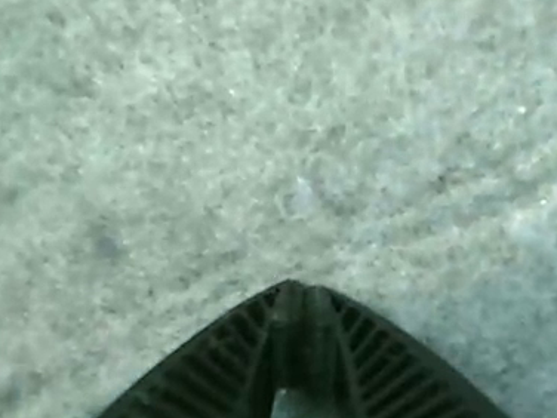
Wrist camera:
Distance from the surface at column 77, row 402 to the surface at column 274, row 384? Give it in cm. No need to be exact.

About 4 centimeters

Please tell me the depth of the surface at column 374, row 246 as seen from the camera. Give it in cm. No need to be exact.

About 12 centimeters

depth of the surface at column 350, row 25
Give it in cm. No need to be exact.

About 11 centimeters

